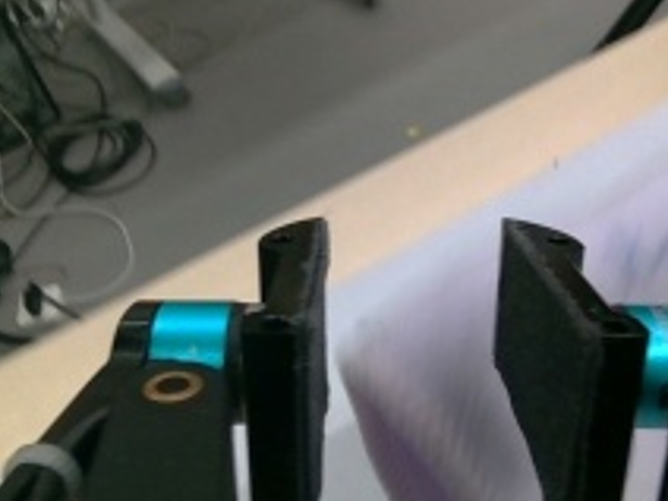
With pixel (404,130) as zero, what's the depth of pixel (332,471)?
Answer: That's about -112.2 cm.
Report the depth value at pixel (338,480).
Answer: The camera is 29.0 cm from pixel (338,480).
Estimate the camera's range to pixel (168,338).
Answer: Its depth is about 8.0 cm.
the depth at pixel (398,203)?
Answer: Somewhere near 40.5 cm.
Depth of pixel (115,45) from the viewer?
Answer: Close to 164.1 cm.
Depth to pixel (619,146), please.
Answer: Looks like 39.0 cm.
